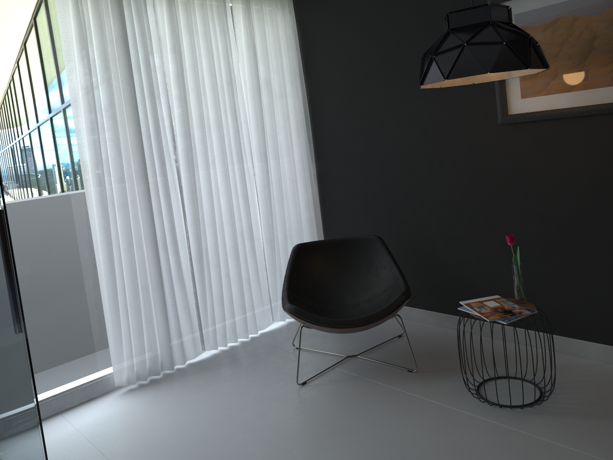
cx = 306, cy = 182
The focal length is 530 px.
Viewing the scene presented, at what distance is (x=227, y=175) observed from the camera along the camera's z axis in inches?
145

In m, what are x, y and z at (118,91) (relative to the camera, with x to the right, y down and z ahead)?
(-1.15, -0.55, 3.22)

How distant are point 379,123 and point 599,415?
217cm

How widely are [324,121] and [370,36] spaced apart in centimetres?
77

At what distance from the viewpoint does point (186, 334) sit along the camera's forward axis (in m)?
3.50

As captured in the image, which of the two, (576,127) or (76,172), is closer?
(576,127)

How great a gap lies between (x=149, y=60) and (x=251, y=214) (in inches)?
50.7

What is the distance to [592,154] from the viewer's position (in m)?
2.75

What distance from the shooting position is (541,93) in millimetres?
2891

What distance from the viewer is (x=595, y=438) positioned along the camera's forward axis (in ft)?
7.28

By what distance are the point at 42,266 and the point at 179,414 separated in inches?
45.1

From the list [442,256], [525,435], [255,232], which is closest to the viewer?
[525,435]

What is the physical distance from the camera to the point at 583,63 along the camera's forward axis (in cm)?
271

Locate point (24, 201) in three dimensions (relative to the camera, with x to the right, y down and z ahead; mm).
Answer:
(-1584, 105, 2974)

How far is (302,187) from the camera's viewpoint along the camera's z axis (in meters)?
4.19

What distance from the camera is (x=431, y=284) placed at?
363cm

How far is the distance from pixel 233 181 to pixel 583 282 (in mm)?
2287

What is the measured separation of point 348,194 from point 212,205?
1.08m

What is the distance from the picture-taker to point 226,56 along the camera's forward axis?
3.71 meters

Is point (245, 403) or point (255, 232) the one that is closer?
point (245, 403)

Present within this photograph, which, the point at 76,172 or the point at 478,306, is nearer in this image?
the point at 478,306

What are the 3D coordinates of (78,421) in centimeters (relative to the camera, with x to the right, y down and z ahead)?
(-125, 131, 290)

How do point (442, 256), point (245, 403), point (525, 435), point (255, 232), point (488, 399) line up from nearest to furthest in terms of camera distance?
1. point (525, 435)
2. point (488, 399)
3. point (245, 403)
4. point (442, 256)
5. point (255, 232)
